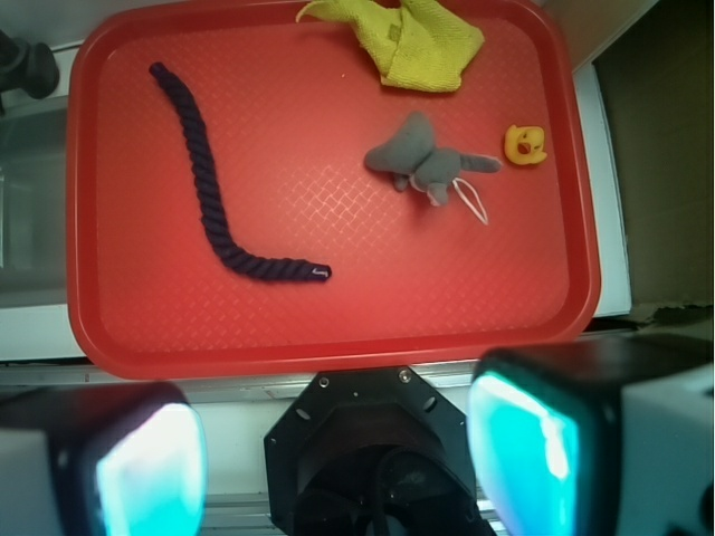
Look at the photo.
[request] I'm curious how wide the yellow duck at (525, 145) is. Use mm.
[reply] 30
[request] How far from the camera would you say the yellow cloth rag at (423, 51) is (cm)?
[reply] 28.3
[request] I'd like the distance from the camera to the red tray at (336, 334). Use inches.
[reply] 11.3
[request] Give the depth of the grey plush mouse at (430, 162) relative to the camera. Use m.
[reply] 0.258
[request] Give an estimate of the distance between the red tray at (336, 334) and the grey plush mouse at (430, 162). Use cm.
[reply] 14.5
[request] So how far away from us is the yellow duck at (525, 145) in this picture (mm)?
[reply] 279
